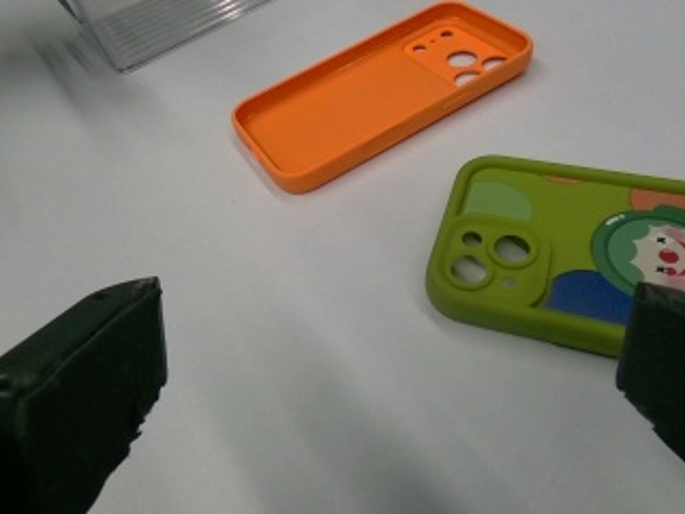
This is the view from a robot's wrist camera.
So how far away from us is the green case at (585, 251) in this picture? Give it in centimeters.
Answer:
16.2 centimeters
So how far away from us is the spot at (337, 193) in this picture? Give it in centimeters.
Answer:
21.1 centimeters
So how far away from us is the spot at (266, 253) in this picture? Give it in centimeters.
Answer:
19.7 centimeters
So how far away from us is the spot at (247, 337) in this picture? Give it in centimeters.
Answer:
17.5 centimeters
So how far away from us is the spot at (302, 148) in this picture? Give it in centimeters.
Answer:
23.2 centimeters
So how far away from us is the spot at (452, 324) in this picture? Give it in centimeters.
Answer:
16.4 centimeters
